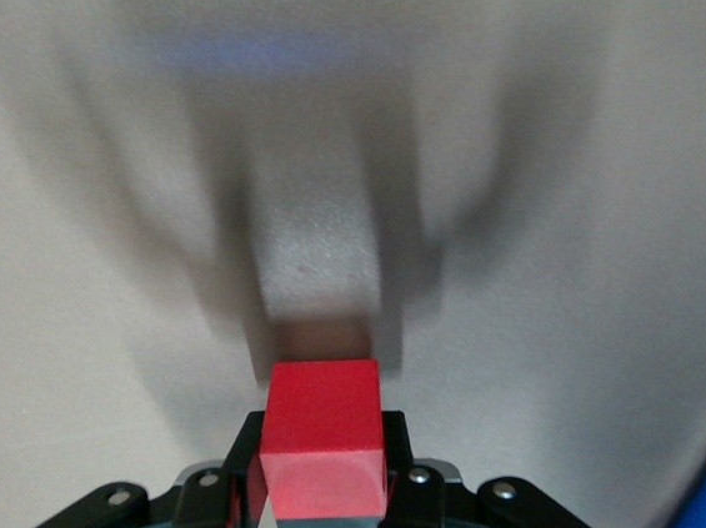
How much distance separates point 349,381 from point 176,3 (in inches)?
4.37

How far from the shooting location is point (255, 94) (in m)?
0.12

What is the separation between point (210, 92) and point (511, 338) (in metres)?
0.13

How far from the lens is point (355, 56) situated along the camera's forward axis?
0.369 feet

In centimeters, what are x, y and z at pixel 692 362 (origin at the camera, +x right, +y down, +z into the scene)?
(13.2, 3.8, 18.5)

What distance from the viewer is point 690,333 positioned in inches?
6.91

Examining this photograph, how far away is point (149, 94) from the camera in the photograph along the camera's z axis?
0.12 meters

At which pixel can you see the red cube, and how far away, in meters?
[323,440], 0.132 meters

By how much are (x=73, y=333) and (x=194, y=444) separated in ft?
0.23

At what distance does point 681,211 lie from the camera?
14.4cm

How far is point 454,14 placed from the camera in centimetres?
10.8

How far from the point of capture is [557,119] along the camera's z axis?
0.12 m

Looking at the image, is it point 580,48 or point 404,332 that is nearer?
point 580,48

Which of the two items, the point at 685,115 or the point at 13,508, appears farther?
the point at 13,508

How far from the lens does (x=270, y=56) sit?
111mm

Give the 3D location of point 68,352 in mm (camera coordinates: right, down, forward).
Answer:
(-95, 30, 161)

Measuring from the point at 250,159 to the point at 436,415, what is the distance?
0.413 feet
